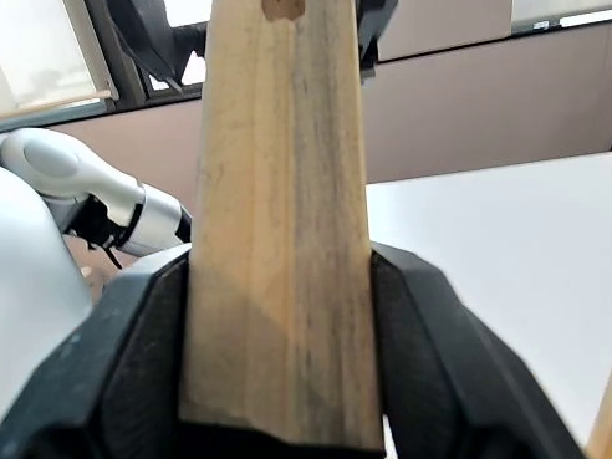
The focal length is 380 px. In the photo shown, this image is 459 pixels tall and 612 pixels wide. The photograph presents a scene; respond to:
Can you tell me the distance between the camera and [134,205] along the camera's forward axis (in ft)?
1.246

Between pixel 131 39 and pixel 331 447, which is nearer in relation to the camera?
pixel 331 447

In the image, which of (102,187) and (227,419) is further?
(102,187)

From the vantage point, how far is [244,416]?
0.074 metres

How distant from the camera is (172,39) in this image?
0.152m

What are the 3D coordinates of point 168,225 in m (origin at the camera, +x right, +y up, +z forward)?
(-0.149, 0.004, 0.403)

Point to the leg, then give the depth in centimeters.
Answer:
(284, 220), 8.7 centimeters

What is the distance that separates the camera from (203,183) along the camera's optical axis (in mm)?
94

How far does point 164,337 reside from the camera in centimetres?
7.2

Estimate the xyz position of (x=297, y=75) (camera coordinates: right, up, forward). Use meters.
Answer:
(-0.002, 0.040, 0.099)

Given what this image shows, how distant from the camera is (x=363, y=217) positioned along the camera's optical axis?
0.298 feet

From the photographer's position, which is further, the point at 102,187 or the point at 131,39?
the point at 102,187

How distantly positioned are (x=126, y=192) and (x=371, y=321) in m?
0.356

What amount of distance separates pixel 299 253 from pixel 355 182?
2.3 centimetres

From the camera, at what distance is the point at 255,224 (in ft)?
0.284

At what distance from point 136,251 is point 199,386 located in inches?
14.01

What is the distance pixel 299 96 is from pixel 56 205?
1.081ft

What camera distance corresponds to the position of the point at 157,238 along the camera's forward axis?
0.398 metres
